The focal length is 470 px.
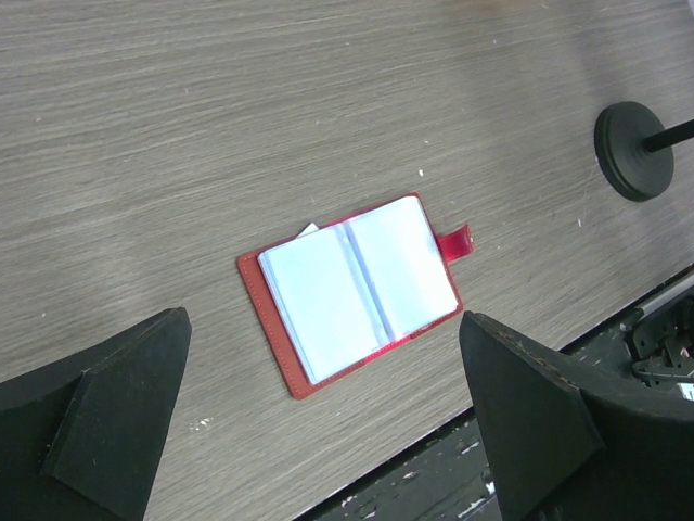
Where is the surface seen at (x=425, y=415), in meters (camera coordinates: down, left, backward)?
(0.117, -0.059, -0.357)

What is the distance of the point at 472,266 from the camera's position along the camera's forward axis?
15.69 inches

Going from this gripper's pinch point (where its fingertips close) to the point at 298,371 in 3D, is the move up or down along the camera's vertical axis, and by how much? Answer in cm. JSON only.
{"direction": "down", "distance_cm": 5.6}

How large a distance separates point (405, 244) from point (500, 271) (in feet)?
0.342

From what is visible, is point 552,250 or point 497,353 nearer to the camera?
point 497,353

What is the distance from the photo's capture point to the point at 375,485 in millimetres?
330

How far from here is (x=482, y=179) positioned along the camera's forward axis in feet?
1.373

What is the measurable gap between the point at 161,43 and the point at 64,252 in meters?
0.155

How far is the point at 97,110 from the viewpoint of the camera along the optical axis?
28.9cm

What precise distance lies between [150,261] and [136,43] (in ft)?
0.482

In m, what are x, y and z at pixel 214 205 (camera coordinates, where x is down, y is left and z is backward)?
(-0.037, 0.089, -0.312)

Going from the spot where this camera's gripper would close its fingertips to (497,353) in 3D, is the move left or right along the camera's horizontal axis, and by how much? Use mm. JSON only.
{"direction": "right", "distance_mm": 46}

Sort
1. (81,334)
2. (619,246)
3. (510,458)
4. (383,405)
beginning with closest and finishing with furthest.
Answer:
(510,458), (81,334), (383,405), (619,246)

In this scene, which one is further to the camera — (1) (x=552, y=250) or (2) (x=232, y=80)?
(1) (x=552, y=250)

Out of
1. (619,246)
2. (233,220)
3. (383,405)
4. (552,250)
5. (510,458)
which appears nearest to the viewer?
(510,458)

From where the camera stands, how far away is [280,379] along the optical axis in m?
0.313

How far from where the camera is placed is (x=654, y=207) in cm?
52.2

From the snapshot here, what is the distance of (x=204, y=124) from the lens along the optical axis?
31.8cm

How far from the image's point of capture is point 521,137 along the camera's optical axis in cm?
44.9

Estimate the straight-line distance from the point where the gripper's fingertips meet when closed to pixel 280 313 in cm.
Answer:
16.8

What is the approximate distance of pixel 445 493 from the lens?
1.156 ft

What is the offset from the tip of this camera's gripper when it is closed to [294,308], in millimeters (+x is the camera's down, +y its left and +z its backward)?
(14, 28, -168)

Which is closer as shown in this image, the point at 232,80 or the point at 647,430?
the point at 647,430

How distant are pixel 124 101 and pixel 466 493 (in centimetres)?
37.3

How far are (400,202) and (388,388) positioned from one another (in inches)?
5.54

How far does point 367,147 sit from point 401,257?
92 millimetres

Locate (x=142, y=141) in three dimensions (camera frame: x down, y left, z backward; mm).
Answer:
(-77, 132, -298)
